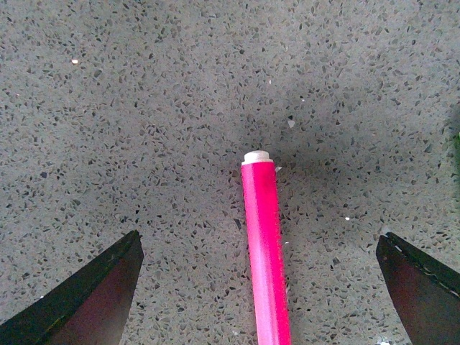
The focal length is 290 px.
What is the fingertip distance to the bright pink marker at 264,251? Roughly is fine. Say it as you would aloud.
three centimetres

